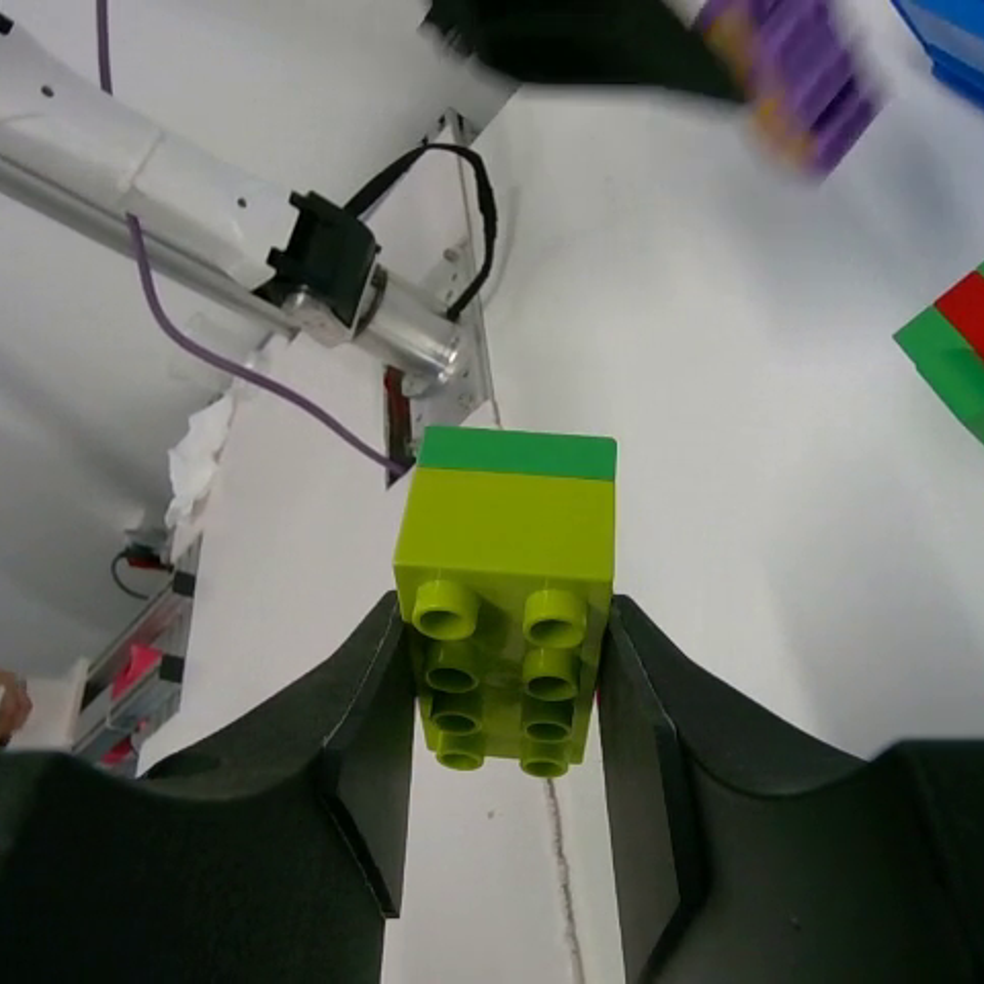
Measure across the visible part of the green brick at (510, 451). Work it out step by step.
Physical size ≈ 3.0 cm
Edge pixels: (423, 446), (616, 459)
Size in the image = √((616 - 423)² + (459 - 446)²) = 193 px
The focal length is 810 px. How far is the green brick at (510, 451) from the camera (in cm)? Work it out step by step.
Depth = focal length · physical size / size in the image = 810 · 3.0 / 193 = 12.6 cm
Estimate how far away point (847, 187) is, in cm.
41.1
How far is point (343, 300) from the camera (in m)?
0.572
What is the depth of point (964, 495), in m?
0.312
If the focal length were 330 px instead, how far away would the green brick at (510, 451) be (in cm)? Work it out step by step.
Depth = focal length · physical size / size in the image = 330 · 3.0 / 193 = 5.1 cm
